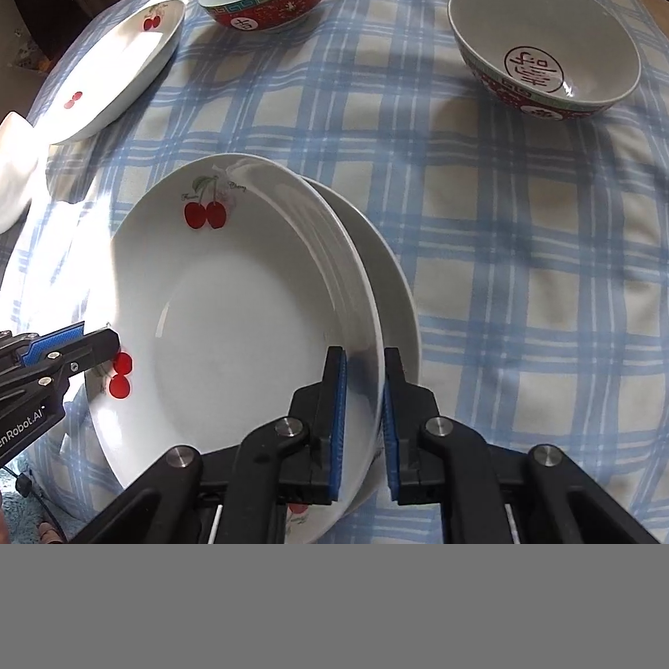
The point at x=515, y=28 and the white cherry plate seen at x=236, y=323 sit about 0.245 meters from each other.
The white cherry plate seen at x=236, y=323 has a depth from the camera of 0.167 meters.
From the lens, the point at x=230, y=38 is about 0.244 meters away.
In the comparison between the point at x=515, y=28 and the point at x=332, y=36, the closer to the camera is the point at x=515, y=28.
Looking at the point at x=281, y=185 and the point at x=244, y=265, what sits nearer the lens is the point at x=281, y=185.
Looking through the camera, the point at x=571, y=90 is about 0.160 meters away.
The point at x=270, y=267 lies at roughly 0.163 meters from the camera.
